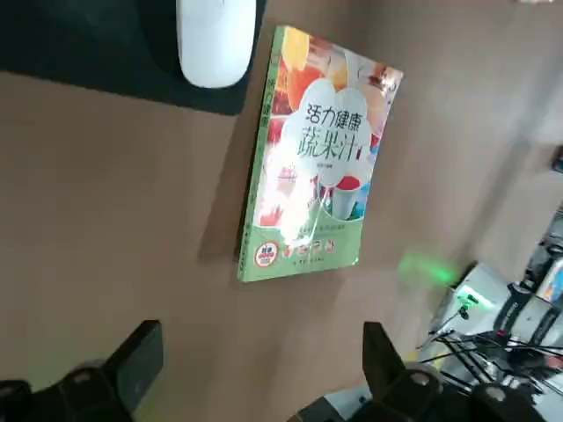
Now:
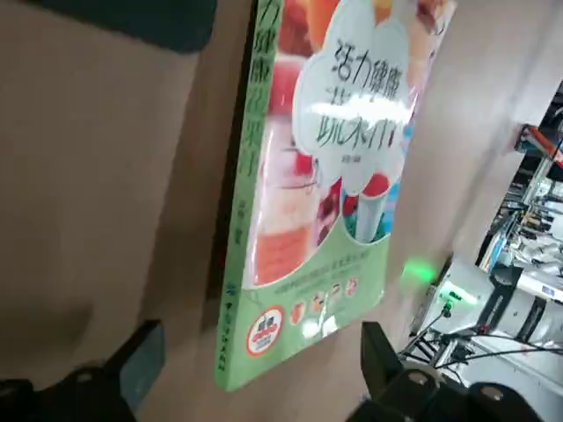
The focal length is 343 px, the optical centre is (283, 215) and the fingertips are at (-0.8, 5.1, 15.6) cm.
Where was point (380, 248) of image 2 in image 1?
[354, 226]
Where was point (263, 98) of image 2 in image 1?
[264, 134]
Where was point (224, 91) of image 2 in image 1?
[248, 131]
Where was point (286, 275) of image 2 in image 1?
[279, 225]
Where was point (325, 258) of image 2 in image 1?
[308, 223]
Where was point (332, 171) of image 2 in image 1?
[310, 171]
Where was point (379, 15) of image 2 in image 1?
[338, 88]
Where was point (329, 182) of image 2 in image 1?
[308, 177]
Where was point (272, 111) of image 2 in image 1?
[269, 140]
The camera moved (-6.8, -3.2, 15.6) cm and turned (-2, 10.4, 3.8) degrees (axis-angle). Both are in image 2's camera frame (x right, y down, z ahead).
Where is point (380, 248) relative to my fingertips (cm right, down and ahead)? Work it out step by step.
In image 1: (354, 226)
Lens distortion: small
With the camera's turn undone = (354, 226) rotated by (2, -10.4, -3.8) degrees = (291, 211)
Disparity in x = 291 − 380 = -89 px
Pixels from centre = 291 − 283 = 8 px
Depth = (focal length × move right − pixels from centre × move ahead) / disparity = (343 × (-6.8) − 8 × 15.6) / (-89) = (-2332.4 − 124.8) / (-89) = -2457.2 / (-89) = 27.6 cm
Right of the camera = (x − centre x) × depth / focal length = (380 − 283) × 27.6 / 343 = 7.8 cm
Down from the camera = (y − centre y) × depth / focal length = (248 − 215) × 27.6 / 343 = 2.7 cm
From the fingertips = (right, down, depth) − fingertips = (7.8, 2.7, 27.6) − (-0.8, 5.1, 15.6) = (8.6, -2.4, 12.0) cm
Is that point where the fingertips would close? no
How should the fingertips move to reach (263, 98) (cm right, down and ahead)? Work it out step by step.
In image 1: (264, 134)
Lens distortion: small
With the camera's turn undone = (264, 134) rotated by (2, -10.4, -3.8) degrees = (194, 122)
Disparity in x = 194 − 263 = -69 px
Pixels from centre = 194 − 283 = -89 px
Depth = (focal length × move right − pixels from centre × move ahead) / disparity = (343 × (-6.8) − (-89) × 15.6) / (-69) = (-2332.4 − (-1388.4)) / (-69) = -944 / (-69) = 13.7 cm
Right of the camera = (x − centre x) × depth / focal length = (263 − 283) × 13.7 / 343 = -0.8 cm
Down from the camera = (y − centre y) × depth / focal length = (98 − 215) × 13.7 / 343 = -4.7 cm
From the fingertips = (right, down, depth) − fingertips = (-0.8, -4.7, 13.7) − (-0.8, 5.1, 15.6) = (0.0, -9.8, -1.9) cm
Is that point where the fingertips would close? no
